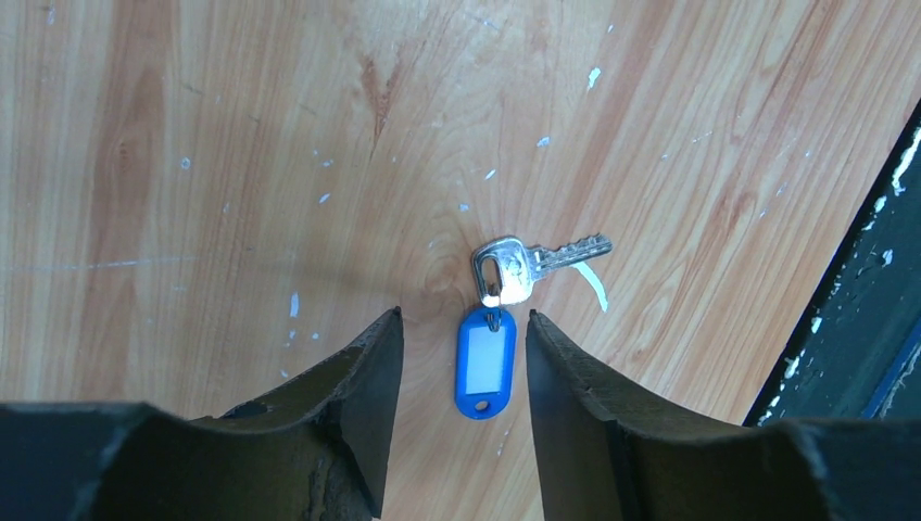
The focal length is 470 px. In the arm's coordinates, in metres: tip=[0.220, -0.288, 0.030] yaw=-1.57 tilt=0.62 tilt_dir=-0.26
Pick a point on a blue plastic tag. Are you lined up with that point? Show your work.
Blue plastic tag: pixel (486, 364)
Spot straight below the gripper: (453, 296)
Offset right in the image ~ 0.013 m
Offset up in the image ~ -0.029 m
Image right, in the arm's axes = (cos(yaw), sin(yaw)) = (cos(-1.57), sin(-1.57)) = (0.001, -1.000)
Image up, in the arm's axes = (-sin(yaw), cos(yaw)) = (1.000, 0.001)
Move = offset right * image right + offset up * image up = 0.013 * (0.001, -1.000) + (-0.029) * (1.000, 0.001) = (-0.029, -0.013) m
Goal = tip + move = (0.220, -0.288) + (-0.029, -0.013) = (0.191, -0.301) m
Distance to move = sqrt((-0.029)**2 + (-0.013)**2) = 0.032 m
Lined up (within 0.02 m)? 0.032 >= 0.02, so no
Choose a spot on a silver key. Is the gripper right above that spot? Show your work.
Silver key: pixel (529, 267)
Spot straight below the gripper: (453, 296)
Offset right in the image ~ 0.027 m
Offset up in the image ~ 0.010 m
Image right, in the arm's axes = (cos(yaw), sin(yaw)) = (cos(-1.57), sin(-1.57)) = (0.001, -1.000)
Image up, in the arm's axes = (-sin(yaw), cos(yaw)) = (1.000, 0.001)
Move = offset right * image right + offset up * image up = 0.027 * (0.001, -1.000) + 0.010 * (1.000, 0.001) = (0.010, -0.027) m
Goal = tip + move = (0.220, -0.288) + (0.010, -0.027) = (0.230, -0.315) m
Distance to move = sqrt(0.010**2 + (-0.027)**2) = 0.029 m
Lined up (within 0.02 m)? 0.029 >= 0.02, so no
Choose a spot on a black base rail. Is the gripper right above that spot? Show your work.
Black base rail: pixel (869, 327)
Spot straight below the gripper: (453, 296)
Offset right in the image ~ 0.203 m
Offset up in the image ~ -0.029 m
Image right, in the arm's axes = (cos(yaw), sin(yaw)) = (cos(-1.57), sin(-1.57)) = (0.001, -1.000)
Image up, in the arm's axes = (-sin(yaw), cos(yaw)) = (1.000, 0.001)
Move = offset right * image right + offset up * image up = 0.203 * (0.001, -1.000) + (-0.029) * (1.000, 0.001) = (-0.029, -0.203) m
Goal = tip + move = (0.220, -0.288) + (-0.029, -0.203) = (0.191, -0.491) m
Distance to move = sqrt((-0.029)**2 + (-0.203)**2) = 0.205 m
Lined up (within 0.02 m)? 0.205 >= 0.02, so no
